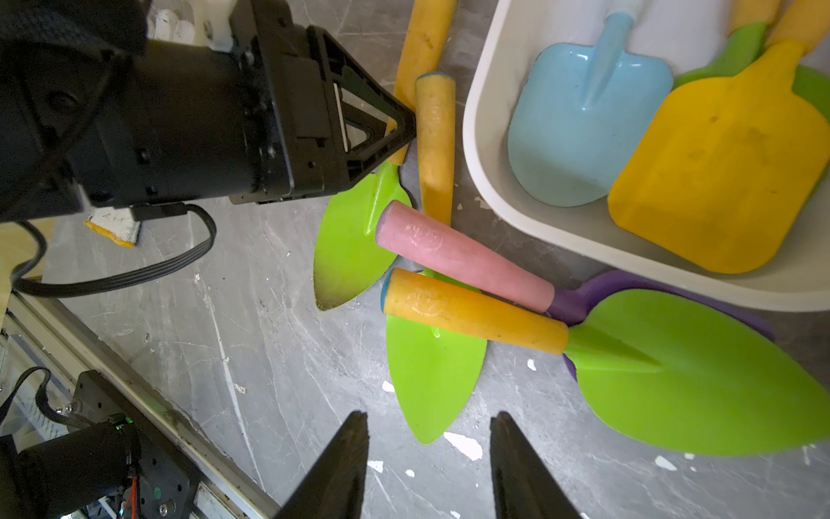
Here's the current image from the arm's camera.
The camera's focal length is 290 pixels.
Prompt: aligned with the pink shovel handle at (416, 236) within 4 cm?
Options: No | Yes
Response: Yes

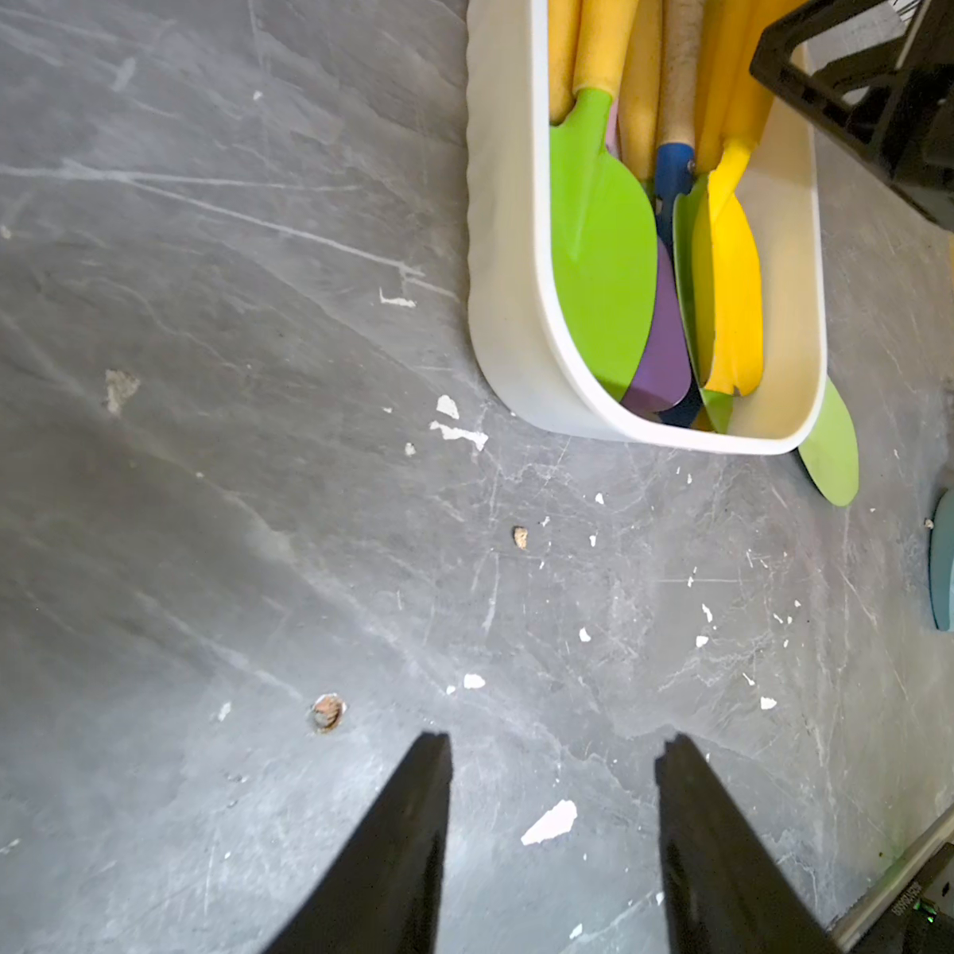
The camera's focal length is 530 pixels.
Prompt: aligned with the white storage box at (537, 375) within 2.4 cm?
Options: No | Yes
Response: No

